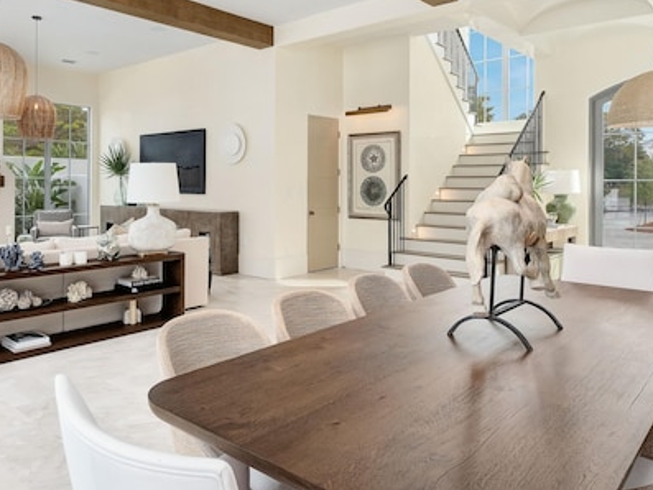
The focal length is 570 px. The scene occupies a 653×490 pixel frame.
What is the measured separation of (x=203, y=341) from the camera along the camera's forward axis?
5.86 feet

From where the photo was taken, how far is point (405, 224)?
7.92 m

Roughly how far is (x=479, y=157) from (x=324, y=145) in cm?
251

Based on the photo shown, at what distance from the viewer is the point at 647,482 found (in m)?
1.64

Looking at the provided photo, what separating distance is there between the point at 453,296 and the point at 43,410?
219 centimetres

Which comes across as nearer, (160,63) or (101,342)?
(101,342)

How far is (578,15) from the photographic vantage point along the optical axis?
660cm

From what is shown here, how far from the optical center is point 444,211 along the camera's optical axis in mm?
8130

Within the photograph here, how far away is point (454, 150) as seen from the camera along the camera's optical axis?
29.7ft

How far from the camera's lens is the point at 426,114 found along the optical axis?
8133 mm

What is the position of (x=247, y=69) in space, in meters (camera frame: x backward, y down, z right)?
(-7.33, -2.30, -1.04)

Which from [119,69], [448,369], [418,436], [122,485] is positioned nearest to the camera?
[122,485]

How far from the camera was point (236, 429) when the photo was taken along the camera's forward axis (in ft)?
3.97

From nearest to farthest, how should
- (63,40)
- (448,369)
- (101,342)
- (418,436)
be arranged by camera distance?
(418,436), (448,369), (101,342), (63,40)

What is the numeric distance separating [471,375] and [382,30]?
5782 mm

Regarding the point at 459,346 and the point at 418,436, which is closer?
the point at 418,436

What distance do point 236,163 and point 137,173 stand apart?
314 centimetres

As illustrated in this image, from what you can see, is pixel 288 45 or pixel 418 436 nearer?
pixel 418 436

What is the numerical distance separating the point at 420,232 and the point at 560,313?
5462mm

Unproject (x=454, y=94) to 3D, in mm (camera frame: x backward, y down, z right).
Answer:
(-8931, -2309, 1927)

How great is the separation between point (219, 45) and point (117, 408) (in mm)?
5848

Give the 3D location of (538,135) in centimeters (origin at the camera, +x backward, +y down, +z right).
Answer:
(-820, -152, 287)

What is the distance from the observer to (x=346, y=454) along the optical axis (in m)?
1.13
